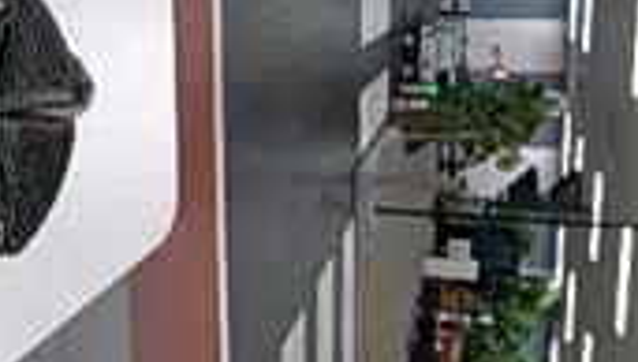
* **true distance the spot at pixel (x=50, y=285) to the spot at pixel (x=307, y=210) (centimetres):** 461.6
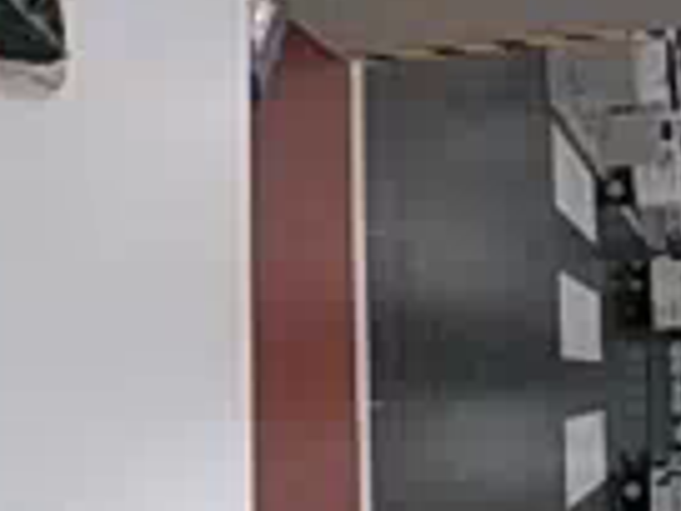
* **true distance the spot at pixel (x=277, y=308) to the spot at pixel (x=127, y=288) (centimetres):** 230.0
